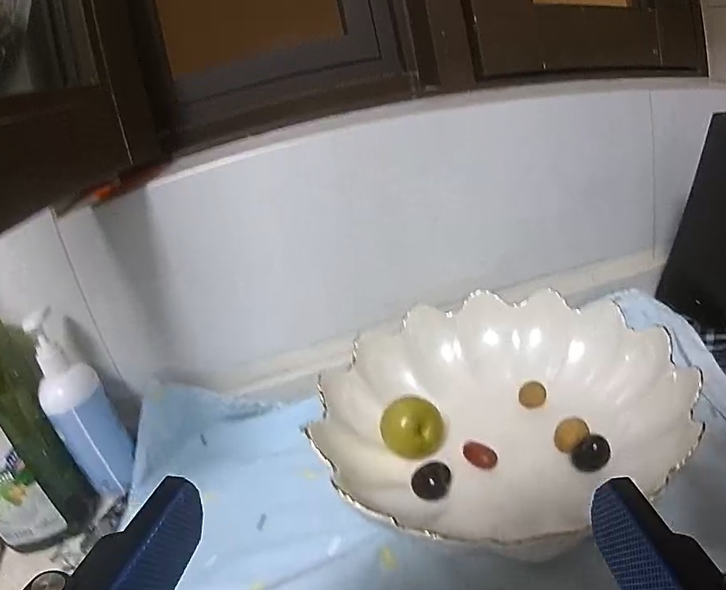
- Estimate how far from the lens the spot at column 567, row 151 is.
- 45.0 cm
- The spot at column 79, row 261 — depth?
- 38.8 cm
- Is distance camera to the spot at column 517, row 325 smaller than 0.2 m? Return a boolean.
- false
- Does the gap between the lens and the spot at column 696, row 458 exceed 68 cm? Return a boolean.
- false
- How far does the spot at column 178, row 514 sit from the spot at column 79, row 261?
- 36.9 cm
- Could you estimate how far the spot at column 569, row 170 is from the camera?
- 45.8 cm
